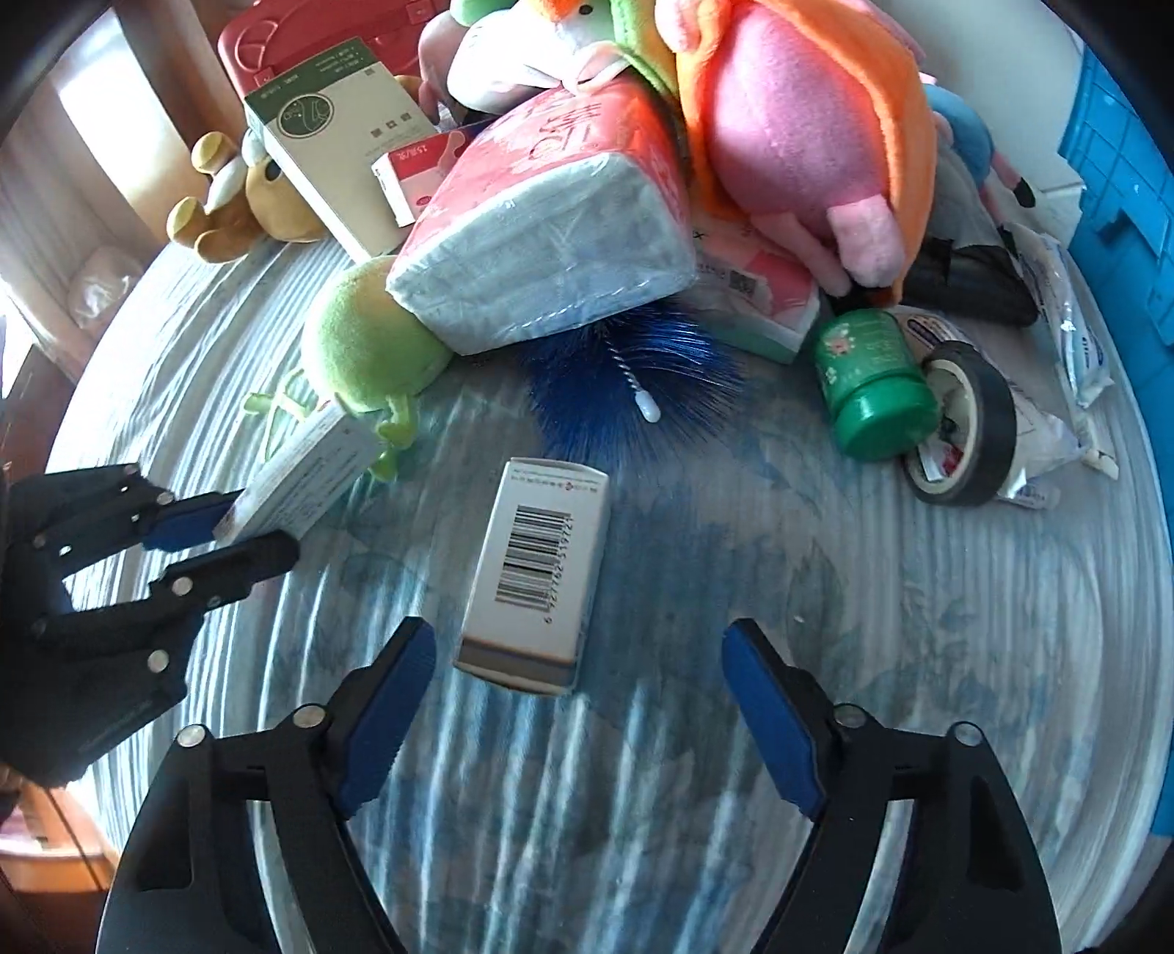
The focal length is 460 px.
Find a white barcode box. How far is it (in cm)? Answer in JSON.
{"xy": [540, 566], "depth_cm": 11.2}
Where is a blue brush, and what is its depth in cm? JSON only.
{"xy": [639, 368], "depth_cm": 12.9}
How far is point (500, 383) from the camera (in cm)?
15.8
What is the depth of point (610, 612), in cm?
13.1
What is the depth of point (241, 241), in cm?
20.1
